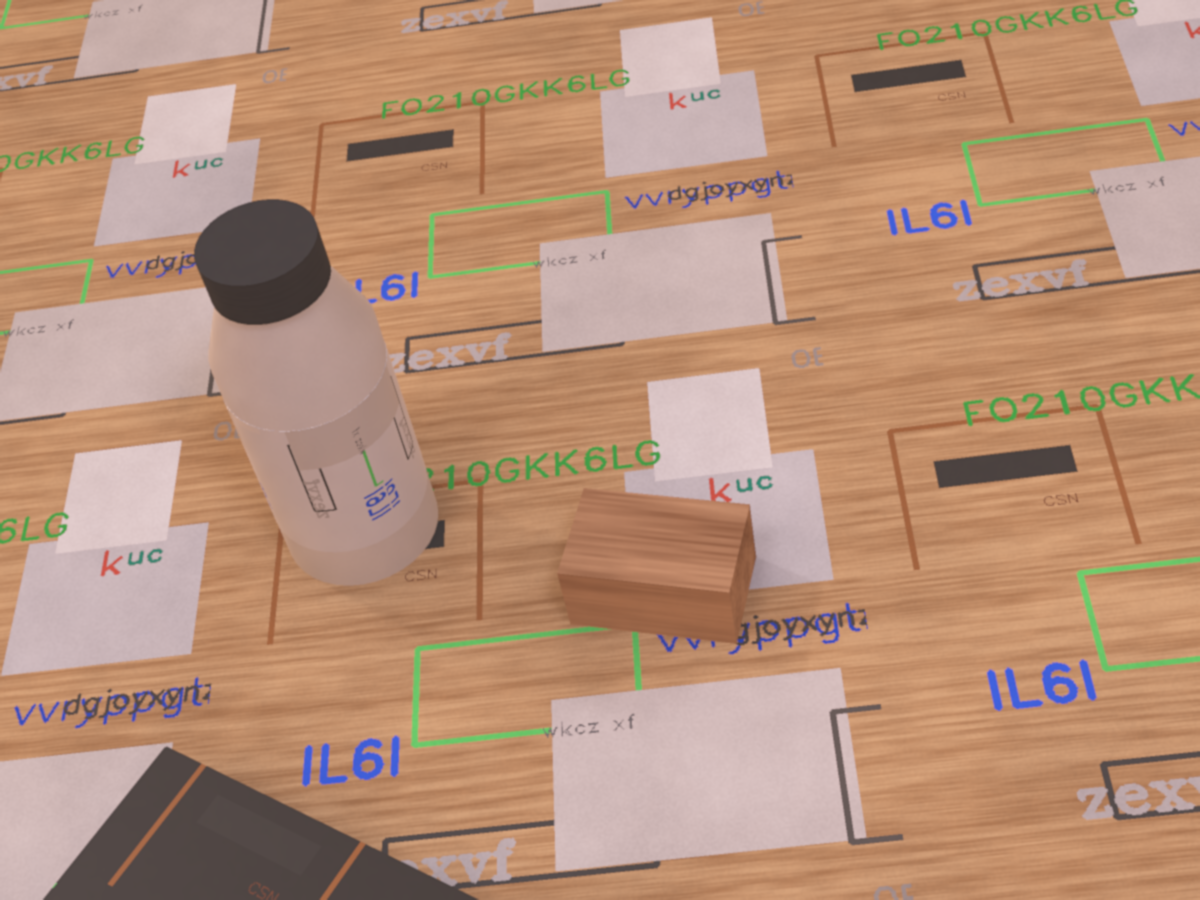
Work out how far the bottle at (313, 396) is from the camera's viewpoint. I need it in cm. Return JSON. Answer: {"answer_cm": 44.0}
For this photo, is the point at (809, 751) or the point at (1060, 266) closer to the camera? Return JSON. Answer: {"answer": "point at (809, 751)"}
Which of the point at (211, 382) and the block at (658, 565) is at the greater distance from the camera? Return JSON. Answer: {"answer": "point at (211, 382)"}
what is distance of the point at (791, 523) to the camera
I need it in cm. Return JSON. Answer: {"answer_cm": 48.8}
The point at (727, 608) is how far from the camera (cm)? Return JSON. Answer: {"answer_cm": 45.4}
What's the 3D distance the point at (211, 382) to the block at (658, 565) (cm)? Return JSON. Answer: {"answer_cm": 17.3}
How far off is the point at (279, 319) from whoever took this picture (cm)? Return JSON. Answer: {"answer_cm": 42.9}
